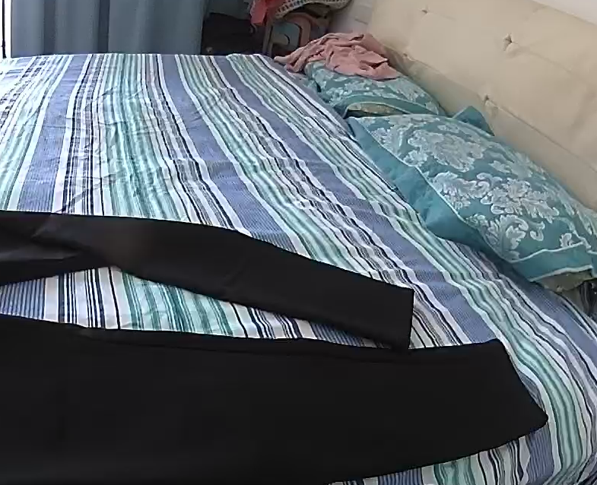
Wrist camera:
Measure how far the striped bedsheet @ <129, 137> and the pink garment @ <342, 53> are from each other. 957 mm
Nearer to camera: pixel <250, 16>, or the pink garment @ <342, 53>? the pink garment @ <342, 53>
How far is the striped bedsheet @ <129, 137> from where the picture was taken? 904 mm
